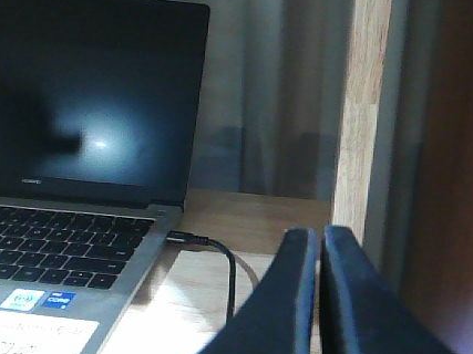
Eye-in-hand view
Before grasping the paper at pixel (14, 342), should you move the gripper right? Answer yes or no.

No.

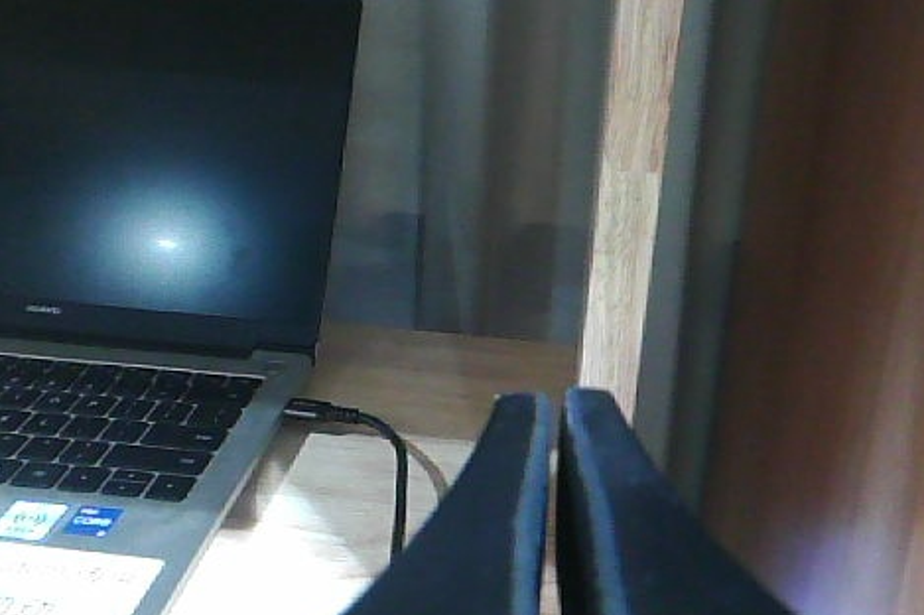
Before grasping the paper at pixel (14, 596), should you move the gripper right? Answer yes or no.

No.

